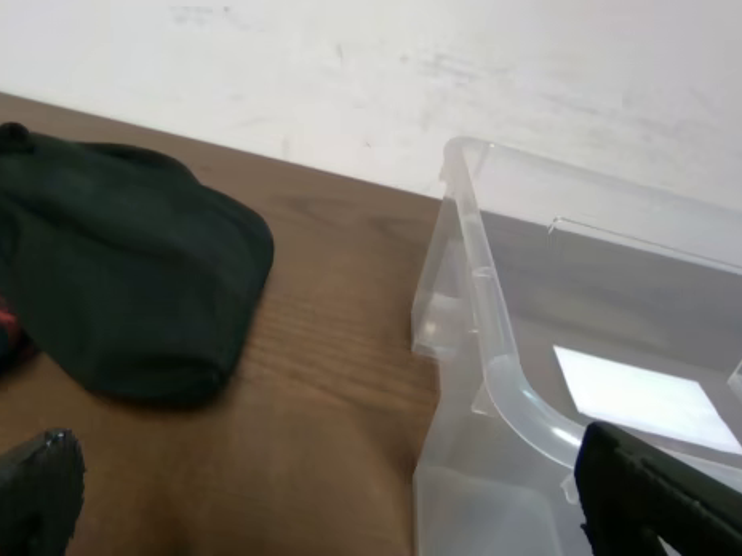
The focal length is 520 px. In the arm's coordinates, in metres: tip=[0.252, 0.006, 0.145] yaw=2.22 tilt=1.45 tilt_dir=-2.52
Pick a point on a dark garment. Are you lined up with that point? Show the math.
Dark garment: at (120, 253)
Going straight down, the gripper lands: below the picture
Offset right in the picture ≈ -0.084 m
Offset up in the picture ≈ 0.165 m
Picture right, in the arm's axes = (cos(yaw), sin(yaw)) = (cos(2.22), sin(2.22)) = (-0.605, 0.797)
Picture up, in the arm's axes = (-sin(yaw), cos(yaw)) = (-0.797, -0.605)
Move = offset right × picture right + offset up × picture up = -0.084 × (-0.605, 0.797) + 0.165 × (-0.797, -0.605) = (-0.081, -0.167) m
New position = tip + move = (0.252, 0.006) + (-0.081, -0.167) = (0.171, -0.161) m
Length of the move = √((-0.081)² + (-0.167)²) = 0.186 m
Lined up (within 0.02 m)? 0.186 ≥ 0.02, so no
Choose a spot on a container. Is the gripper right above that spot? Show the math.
Container: at (590, 269)
Going straight down, the gripper lands: below the picture
Offset right in the picture ≈ 0.235 m
Offset up in the picture ≈ 0.270 m
Picture right, in the arm's axes = (cos(yaw), sin(yaw)) = (cos(2.22), sin(2.22)) = (-0.605, 0.797)
Picture up, in the arm's axes = (-sin(yaw), cos(yaw)) = (-0.797, -0.605)
Move = offset right × picture right + offset up × picture up = 0.235 × (-0.605, 0.797) + 0.270 × (-0.797, -0.605) = (-0.357, 0.024) m
New position = tip + move = (0.252, 0.006) + (-0.357, 0.024) = (-0.105, 0.030) m
Length of the move = √((-0.357)² + 0.024²) = 0.358 m
Lined up (within 0.02 m)? 0.358 ≥ 0.02, so no
